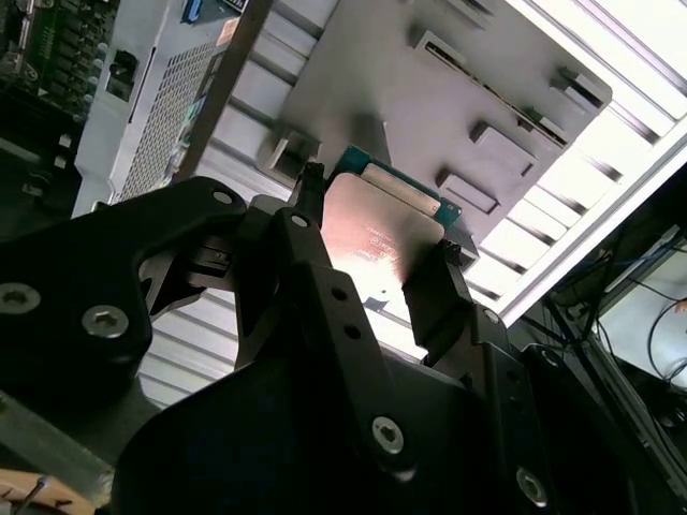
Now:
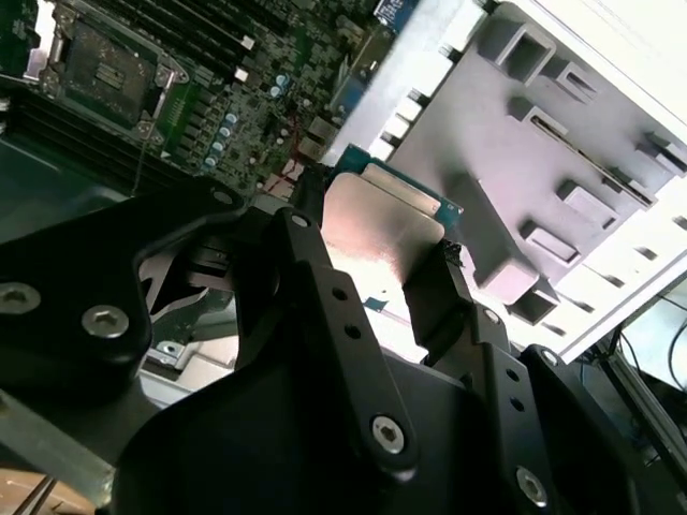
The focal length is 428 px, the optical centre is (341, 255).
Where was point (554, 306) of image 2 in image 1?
[472, 260]
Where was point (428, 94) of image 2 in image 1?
[320, 24]
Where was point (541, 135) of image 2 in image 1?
[443, 68]
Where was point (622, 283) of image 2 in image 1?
[553, 241]
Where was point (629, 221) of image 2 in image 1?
[552, 169]
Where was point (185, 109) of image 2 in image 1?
[55, 39]
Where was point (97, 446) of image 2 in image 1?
on the gripper
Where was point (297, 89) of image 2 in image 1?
hidden
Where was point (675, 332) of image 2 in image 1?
[654, 319]
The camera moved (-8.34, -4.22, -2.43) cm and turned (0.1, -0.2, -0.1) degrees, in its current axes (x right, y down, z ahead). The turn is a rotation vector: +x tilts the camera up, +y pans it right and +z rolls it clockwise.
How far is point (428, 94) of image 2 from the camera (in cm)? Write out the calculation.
Match in image 1: (320, 24)
Lens distortion: small
Without the rotation = (320, 24) rotated by (-0.1, 0.2, 0.1) degrees = (322, 25)
Parallax in x = 322 - 428 = -106 px
Pixels from centre = 322 - 341 = -19 px
Depth = (focal length * move right - pixels from centre * move ahead) / parallax = (428 * (-8.34) - (-19) * (-2.43)) / (-106) = (-3569.52 - 46.17) / (-106) = -3615.69 / (-106) = 34.1 cm
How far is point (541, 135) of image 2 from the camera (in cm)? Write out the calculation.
Match in image 1: (443, 68)
Lens distortion: small
Without the rotation = (443, 68) rotated by (-0.1, 0.2, 0.1) degrees = (445, 69)
Parallax in x = 445 - 541 = -96 px
Pixels from centre = 445 - 341 = 104 px
Depth = (focal length * move right - pixels from centre * move ahead) / parallax = (428 * (-8.34) - 104 * (-2.43)) / (-96) = (-3569.52 - (-252.72)) / (-96) = -3316.8 / (-96) = 34.6 cm
